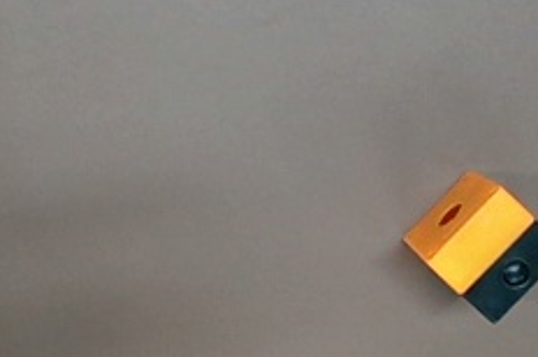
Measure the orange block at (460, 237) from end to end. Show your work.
True size ≈ 7.1 cm
Edge pixels: (430, 268), (507, 191)
Size in the image = sqrt((507 - 430)^2 + (268 - 191)^2) = 109 px
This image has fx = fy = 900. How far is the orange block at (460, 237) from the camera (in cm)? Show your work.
Depth = focal length * true size / size in the image = 900 * 7.1 / 109 = 58.6 cm
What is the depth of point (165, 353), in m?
0.685
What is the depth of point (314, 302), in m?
0.677
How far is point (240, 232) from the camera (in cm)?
67.0
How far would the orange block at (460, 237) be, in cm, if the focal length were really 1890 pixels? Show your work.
Depth = focal length * true size / size in the image = 1890 * 7.1 / 109 = 123.1 cm
